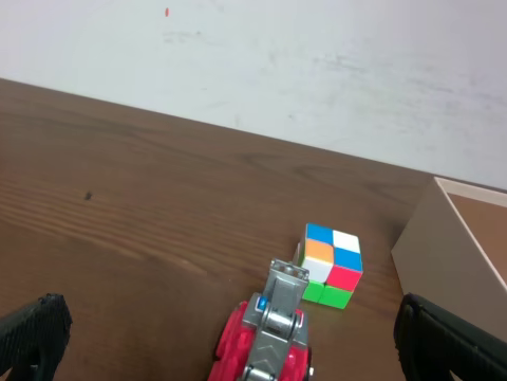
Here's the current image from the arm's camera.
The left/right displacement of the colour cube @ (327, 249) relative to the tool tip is 8.9 centimetres to the right.
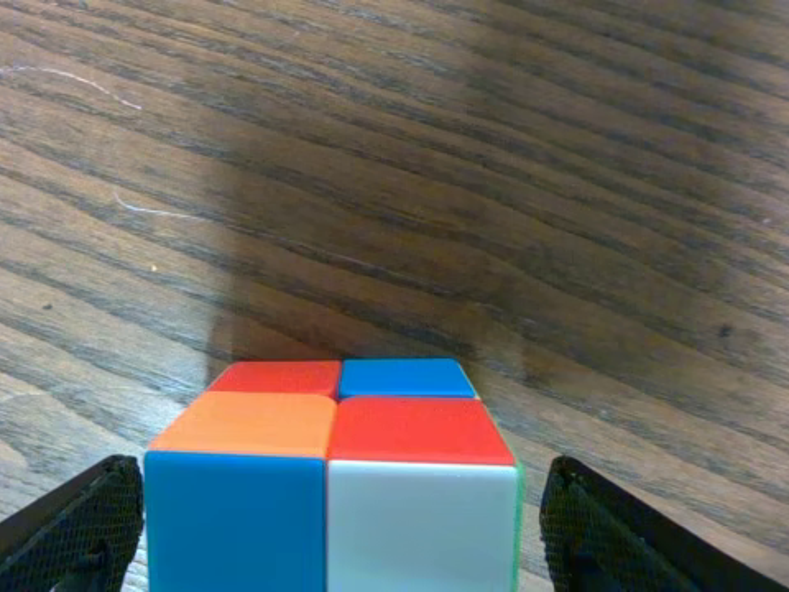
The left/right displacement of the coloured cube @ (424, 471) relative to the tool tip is 1.3 centimetres to the right.
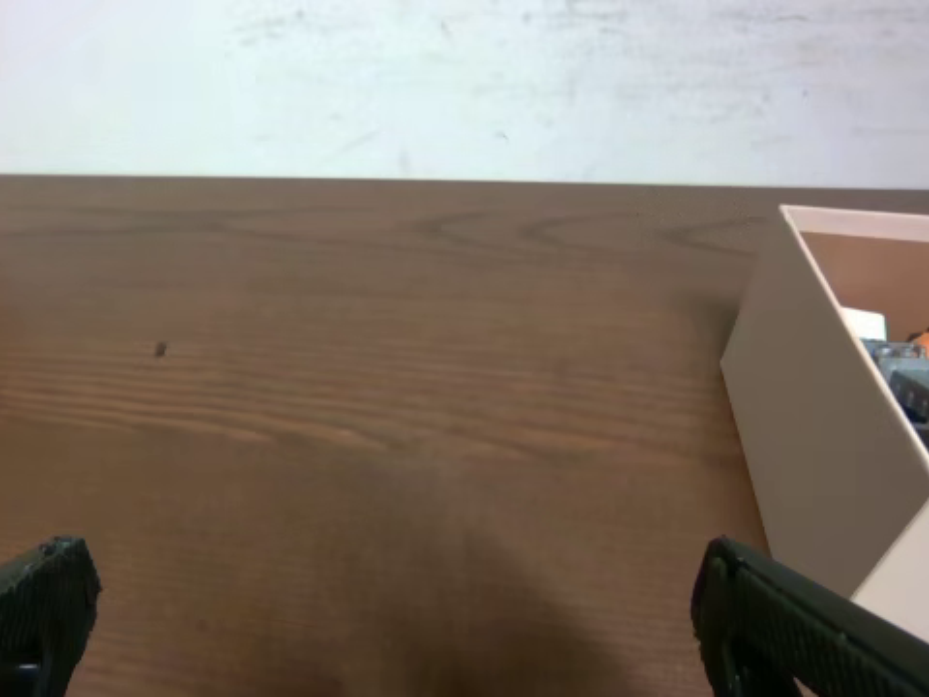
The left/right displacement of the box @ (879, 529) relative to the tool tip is 15.2 centimetres to the right.
